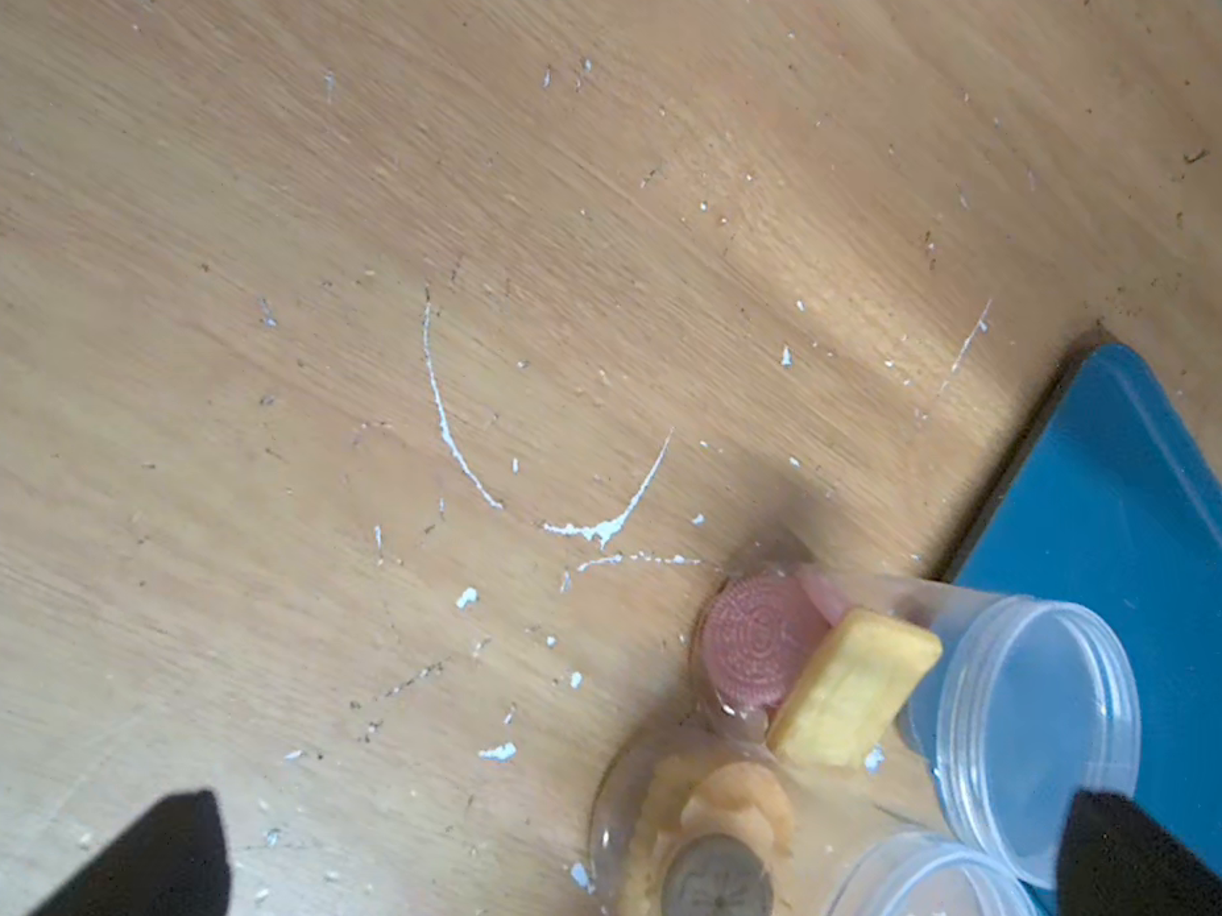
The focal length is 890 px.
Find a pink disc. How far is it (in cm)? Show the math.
Pixel: (766, 628)
Edge pixels: (719, 696), (794, 578)
Size in pixels = sqrt((794 - 719)^2 + (696 - 578)^2) = 140 px
Actual size: about 4.5 cm
Distance = focal length * actual size / size in pixels = 890 * 4.5 / 140 = 28.6 cm
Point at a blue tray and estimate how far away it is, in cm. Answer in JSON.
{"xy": [1109, 529], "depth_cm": 42.4}
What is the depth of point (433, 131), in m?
0.290
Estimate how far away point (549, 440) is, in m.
0.297
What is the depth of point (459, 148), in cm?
29.4
